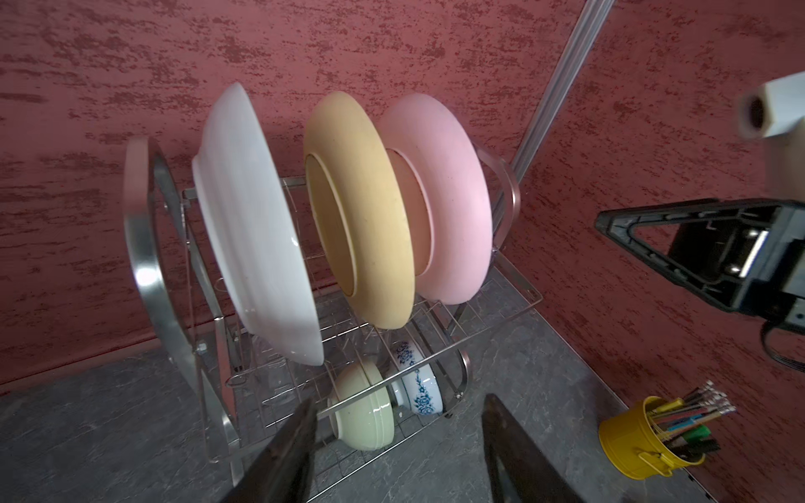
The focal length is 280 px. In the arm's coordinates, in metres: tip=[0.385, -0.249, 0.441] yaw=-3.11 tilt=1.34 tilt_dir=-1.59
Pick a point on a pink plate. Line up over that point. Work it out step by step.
Pink plate: at (426, 140)
Spot straight below the gripper: below the picture
Error right in the picture ≈ 0.017 m
Error up in the picture ≈ 0.172 m
Picture right, in the arm's axes = (cos(yaw), sin(yaw)) = (cos(-3.11), sin(-3.11)) = (-1.000, -0.032)
Picture up, in the arm's axes = (-sin(yaw), cos(yaw)) = (0.032, -1.000)
Move = error right × picture right + error up × picture up = 0.017 × (-1.000, -0.032) + 0.172 × (0.032, -1.000) = (-0.011, -0.173) m
New position = tip + move = (0.385, -0.249) + (-0.011, -0.173) = (0.374, -0.422) m
Length of the move = √((-0.011)² + (-0.173)²) = 0.173 m
Lined up to begin with (within 0.02 m)? 0.173 ≥ 0.02, so no
